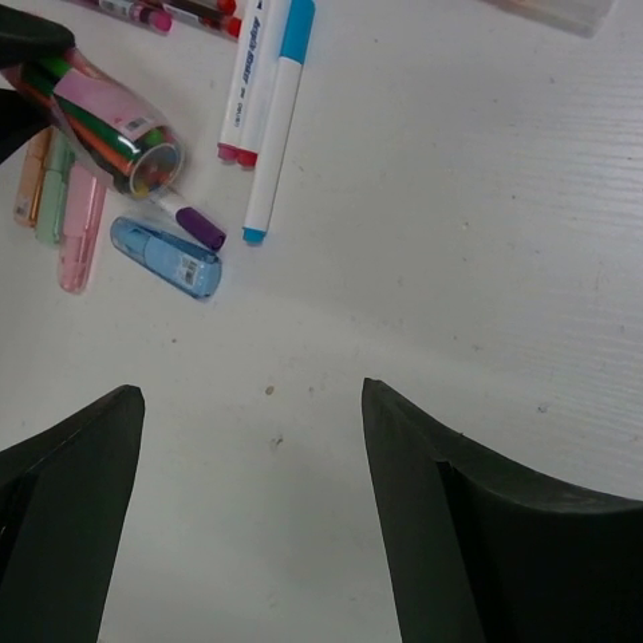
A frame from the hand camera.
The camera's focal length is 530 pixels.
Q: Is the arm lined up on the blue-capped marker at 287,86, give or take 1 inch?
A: Yes.
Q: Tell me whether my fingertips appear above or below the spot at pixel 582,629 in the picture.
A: In the picture, the fingertips are above the spot at pixel 582,629.
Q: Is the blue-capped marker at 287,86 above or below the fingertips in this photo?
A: In the photo, the blue-capped marker at 287,86 is above the fingertips.
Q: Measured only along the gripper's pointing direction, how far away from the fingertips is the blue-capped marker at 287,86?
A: About 7.0 inches, forward only.
